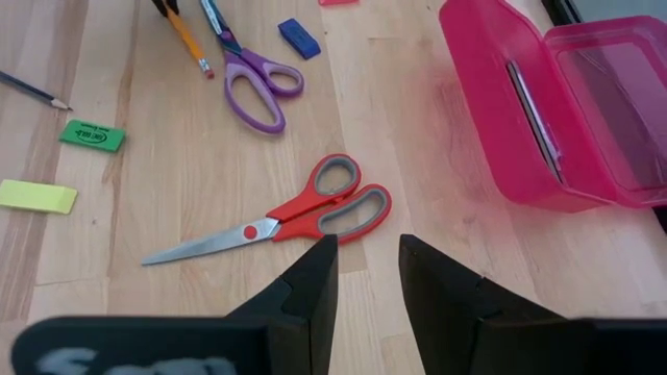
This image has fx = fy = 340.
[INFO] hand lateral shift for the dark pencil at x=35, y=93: left by 26.3 centimetres
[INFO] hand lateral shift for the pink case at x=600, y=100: right by 28.3 centimetres
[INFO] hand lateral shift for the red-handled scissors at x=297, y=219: left by 4.0 centimetres
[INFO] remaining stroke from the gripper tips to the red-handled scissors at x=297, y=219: 14.5 centimetres
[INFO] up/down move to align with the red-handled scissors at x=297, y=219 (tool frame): down by 5.9 centimetres
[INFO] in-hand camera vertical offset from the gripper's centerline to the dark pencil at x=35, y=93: up by 3.3 centimetres
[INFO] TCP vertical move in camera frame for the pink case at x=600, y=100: up
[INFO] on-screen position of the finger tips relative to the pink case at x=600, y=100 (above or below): below
